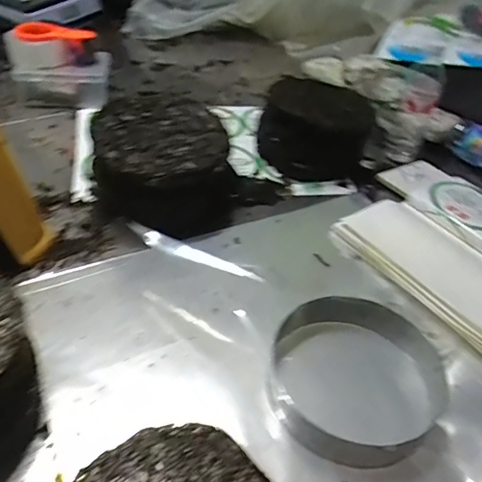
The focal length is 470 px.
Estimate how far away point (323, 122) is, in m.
0.836
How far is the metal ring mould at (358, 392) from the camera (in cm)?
52.5
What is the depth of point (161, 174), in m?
0.682
